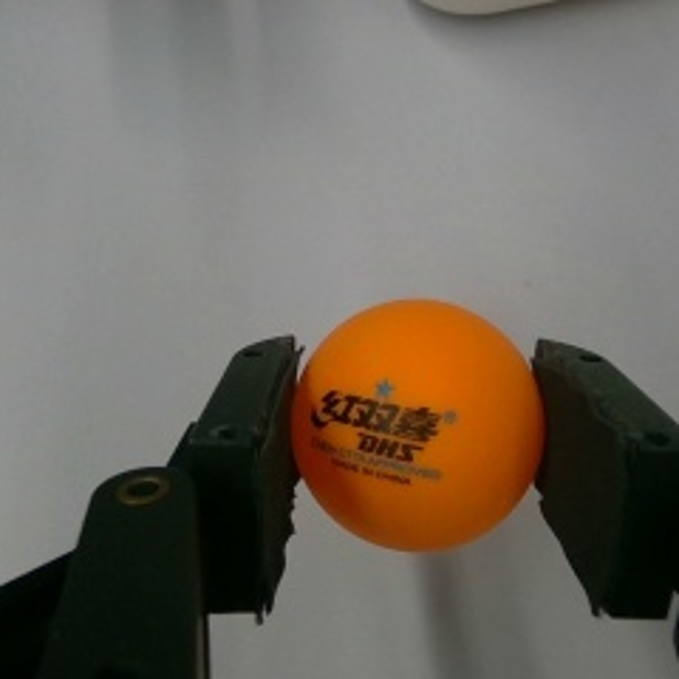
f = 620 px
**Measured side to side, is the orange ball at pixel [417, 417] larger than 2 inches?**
no

